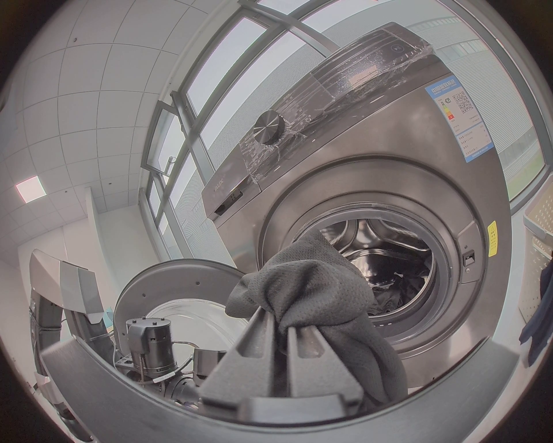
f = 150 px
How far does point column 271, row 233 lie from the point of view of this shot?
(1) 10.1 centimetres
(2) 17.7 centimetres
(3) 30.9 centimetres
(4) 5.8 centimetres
(3)
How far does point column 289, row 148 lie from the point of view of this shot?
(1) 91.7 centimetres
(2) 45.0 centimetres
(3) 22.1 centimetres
(3)
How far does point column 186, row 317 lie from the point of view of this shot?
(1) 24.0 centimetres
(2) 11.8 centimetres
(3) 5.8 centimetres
(1)
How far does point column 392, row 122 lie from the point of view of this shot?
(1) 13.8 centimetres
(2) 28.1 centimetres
(1)
